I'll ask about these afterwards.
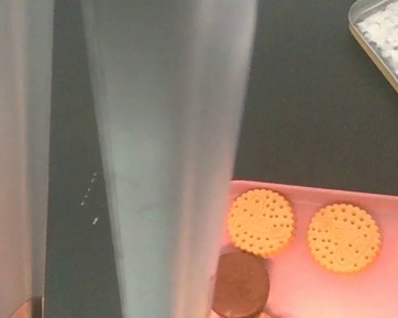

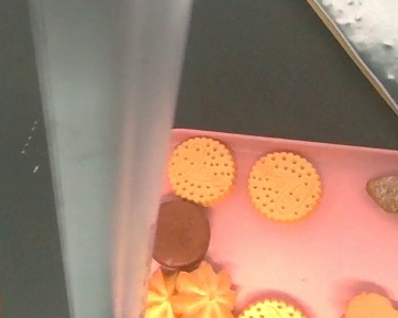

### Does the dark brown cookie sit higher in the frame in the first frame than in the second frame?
no

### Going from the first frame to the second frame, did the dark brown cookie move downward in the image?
no

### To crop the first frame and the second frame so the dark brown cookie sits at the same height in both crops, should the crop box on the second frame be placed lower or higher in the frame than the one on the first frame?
higher

